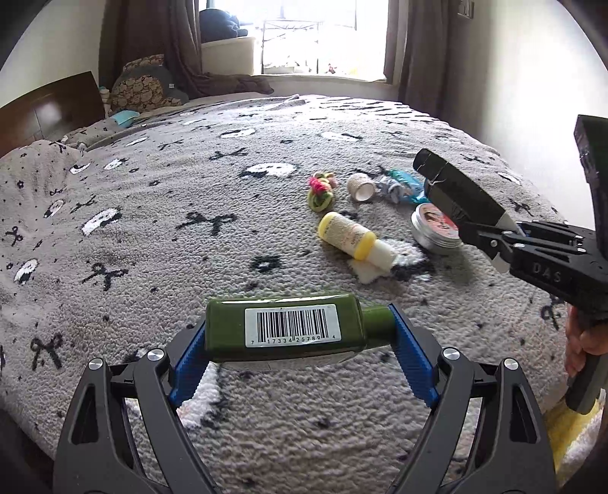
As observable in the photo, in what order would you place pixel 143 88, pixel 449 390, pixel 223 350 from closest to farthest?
pixel 449 390, pixel 223 350, pixel 143 88

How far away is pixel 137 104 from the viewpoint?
0.999 m

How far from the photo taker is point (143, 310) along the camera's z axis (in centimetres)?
17.4

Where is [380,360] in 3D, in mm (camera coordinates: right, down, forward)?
(56, 86, 151)

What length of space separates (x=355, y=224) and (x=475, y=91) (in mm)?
1833

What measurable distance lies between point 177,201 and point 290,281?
23.4cm

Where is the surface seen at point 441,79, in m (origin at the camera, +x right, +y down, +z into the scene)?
(1.002, -1.200, 1.166)

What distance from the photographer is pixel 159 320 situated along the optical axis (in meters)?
0.170

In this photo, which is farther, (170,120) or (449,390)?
(170,120)

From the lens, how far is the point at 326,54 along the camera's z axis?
1713 millimetres

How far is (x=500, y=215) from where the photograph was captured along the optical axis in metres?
0.144

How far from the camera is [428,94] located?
1264 mm

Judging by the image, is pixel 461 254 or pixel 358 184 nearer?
pixel 461 254

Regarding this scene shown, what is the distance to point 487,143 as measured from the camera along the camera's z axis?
1146 millimetres

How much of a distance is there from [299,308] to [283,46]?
2.147 metres

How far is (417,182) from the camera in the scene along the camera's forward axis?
307mm

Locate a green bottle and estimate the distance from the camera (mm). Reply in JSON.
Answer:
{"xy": [285, 330], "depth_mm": 79}

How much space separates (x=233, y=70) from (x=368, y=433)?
1.789 meters
